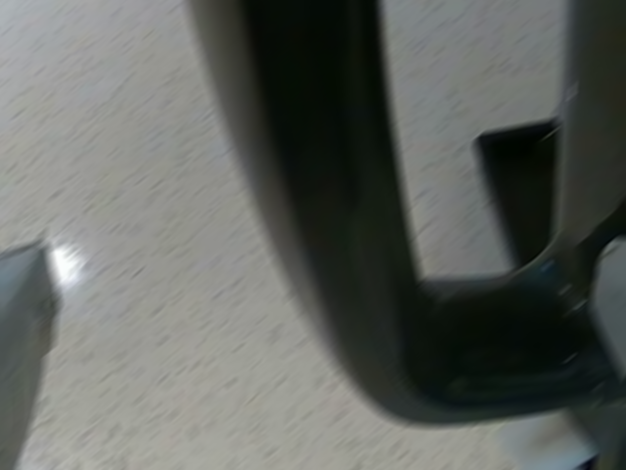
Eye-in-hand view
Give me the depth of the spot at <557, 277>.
5.8 inches.
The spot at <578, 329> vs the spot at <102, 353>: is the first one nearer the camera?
Yes.
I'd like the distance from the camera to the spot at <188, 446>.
10.1 inches.
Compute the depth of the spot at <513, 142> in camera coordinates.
11.3 inches.
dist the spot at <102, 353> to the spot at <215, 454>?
2.5 inches.
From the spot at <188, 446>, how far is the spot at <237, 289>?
2.5 inches.
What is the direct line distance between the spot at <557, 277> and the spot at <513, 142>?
5.8 inches.
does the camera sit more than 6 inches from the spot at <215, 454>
Yes.
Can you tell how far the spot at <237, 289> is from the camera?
11.4 inches.
